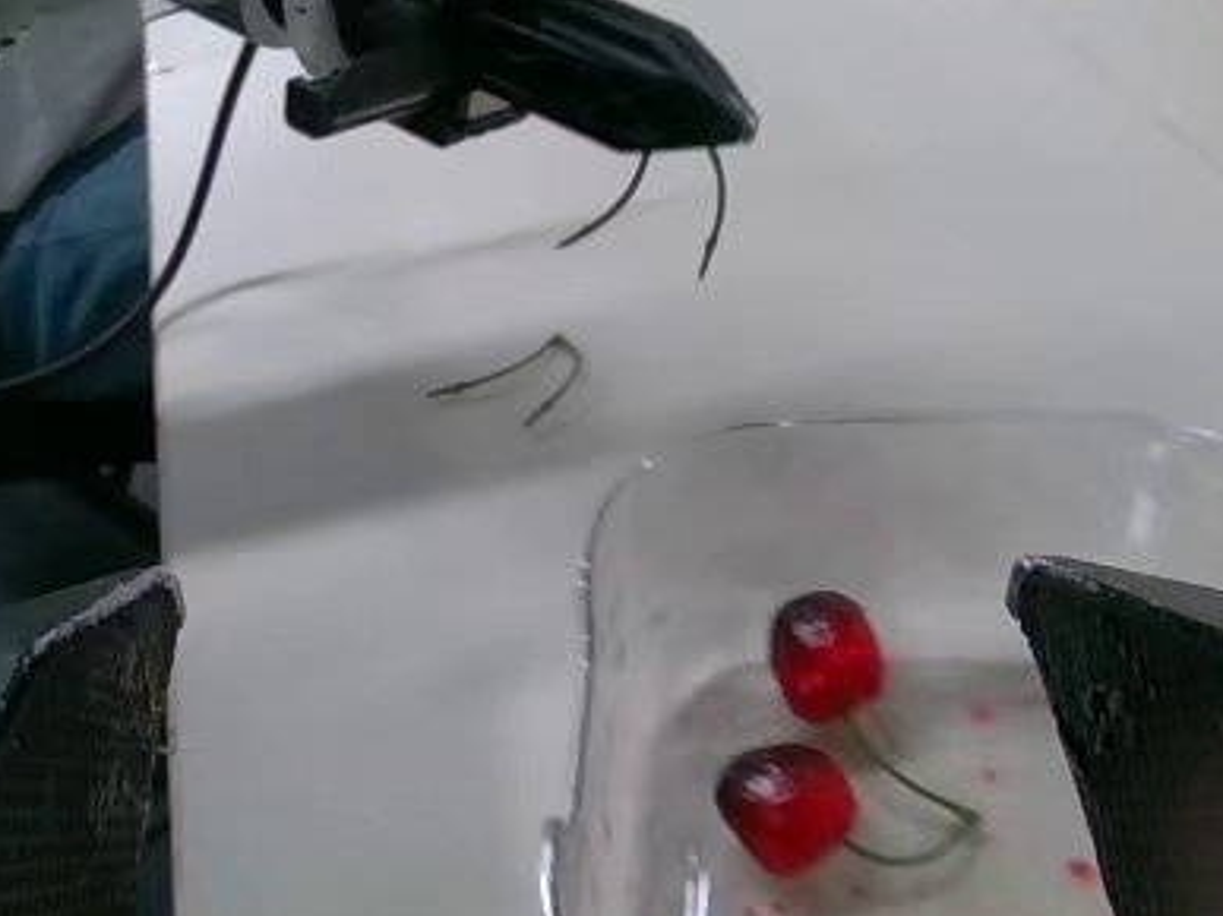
Input: will need to grip the cherry at x=788, y=800, how wide is it
(in centimetres) A rough figure will do.
Output: 3 cm
Input: Guess how far the cherry at x=788, y=800 is from the lens. (in centimetres) A rough figure will do.
Output: 28 cm
